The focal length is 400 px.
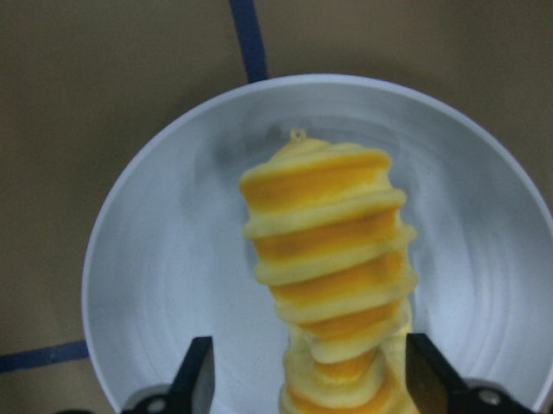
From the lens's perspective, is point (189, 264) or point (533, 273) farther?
point (189, 264)

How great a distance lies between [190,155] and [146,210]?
0.105ft

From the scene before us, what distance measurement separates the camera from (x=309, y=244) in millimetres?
139

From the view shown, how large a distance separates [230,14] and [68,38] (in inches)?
2.87

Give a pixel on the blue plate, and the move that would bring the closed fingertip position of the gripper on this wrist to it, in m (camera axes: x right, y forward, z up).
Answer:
[164, 260], offset (-0.066, 0.029, 0.034)

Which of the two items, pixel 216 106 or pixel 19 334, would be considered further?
pixel 19 334

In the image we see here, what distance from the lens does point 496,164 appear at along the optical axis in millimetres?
153

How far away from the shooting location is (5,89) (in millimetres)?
183

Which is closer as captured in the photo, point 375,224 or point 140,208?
point 375,224

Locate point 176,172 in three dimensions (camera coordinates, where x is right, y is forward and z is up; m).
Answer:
(-0.045, 0.171, 0.014)

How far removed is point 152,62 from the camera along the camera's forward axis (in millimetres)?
176

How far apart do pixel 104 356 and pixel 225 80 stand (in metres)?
0.134

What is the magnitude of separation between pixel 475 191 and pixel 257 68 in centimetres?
10.7

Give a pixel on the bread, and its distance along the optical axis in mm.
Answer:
[333,276], 139 mm

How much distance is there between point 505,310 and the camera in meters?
0.175

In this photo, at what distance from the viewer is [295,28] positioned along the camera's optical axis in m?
0.169

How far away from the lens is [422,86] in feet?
0.559

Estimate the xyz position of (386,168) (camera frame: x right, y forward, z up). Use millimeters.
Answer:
(39, 149, 13)

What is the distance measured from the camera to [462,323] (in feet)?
0.606
